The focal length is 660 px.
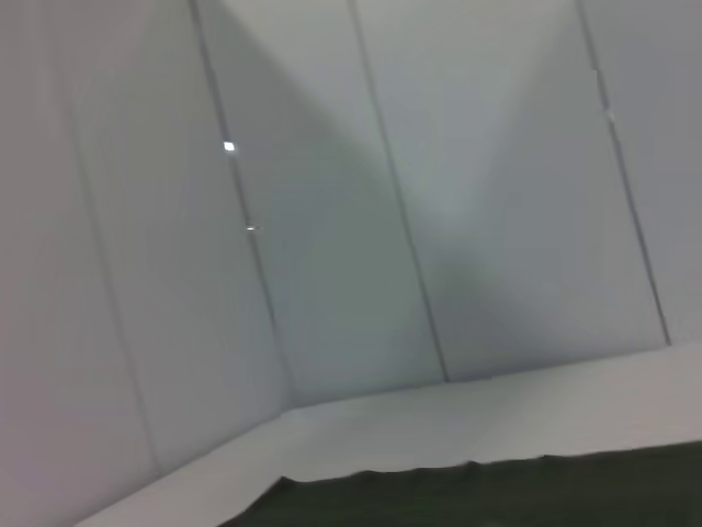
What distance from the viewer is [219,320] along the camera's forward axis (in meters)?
1.33

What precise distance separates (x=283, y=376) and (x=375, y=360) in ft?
0.79

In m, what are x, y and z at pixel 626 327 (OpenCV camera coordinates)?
(0.433, 0.099, 1.076)

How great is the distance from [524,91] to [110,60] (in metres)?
0.75

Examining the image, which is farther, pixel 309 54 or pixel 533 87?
pixel 309 54

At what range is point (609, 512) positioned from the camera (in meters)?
0.54

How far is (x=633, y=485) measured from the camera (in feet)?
1.89

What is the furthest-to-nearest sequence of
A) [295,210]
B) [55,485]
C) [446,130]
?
1. [295,210]
2. [446,130]
3. [55,485]

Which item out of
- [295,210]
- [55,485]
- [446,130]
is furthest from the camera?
[295,210]

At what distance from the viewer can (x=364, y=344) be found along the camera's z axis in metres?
1.33

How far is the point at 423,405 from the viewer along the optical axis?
112.0 cm

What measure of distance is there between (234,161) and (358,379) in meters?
0.53

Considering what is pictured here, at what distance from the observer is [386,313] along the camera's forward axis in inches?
50.99

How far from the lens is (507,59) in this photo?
1.11 metres

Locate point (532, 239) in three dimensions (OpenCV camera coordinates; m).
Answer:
(0.297, -0.044, 1.130)

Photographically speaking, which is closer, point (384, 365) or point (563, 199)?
point (563, 199)

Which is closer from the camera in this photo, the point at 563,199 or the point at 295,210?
the point at 563,199

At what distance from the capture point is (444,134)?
1.18 m

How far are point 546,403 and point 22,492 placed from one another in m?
0.75

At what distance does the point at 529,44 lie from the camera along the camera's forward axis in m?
1.09

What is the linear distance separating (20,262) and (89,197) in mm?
176

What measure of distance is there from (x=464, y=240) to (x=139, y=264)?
0.58 m

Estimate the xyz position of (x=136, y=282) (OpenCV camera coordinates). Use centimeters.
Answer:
(-39.1, 3.0, 118.4)
